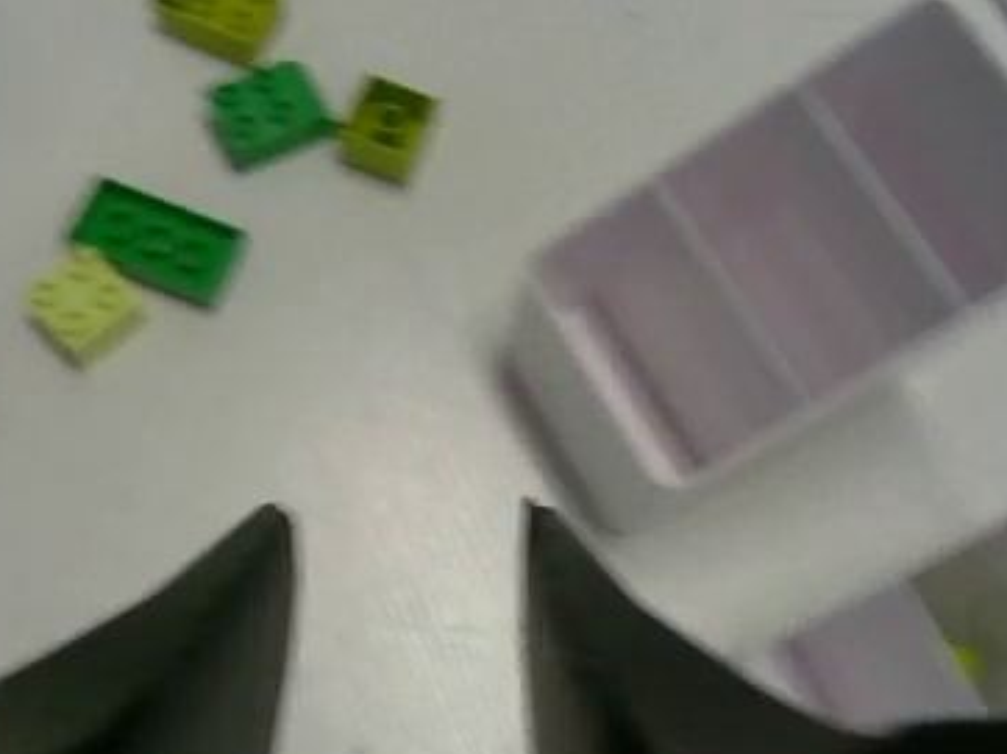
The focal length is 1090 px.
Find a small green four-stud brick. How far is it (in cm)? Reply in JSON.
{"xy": [388, 129], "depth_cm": 43.7}
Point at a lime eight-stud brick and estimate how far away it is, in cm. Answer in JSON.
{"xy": [215, 6], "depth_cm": 45.0}
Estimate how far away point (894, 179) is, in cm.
39.5
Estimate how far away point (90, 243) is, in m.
0.421
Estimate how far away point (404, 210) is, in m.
0.450
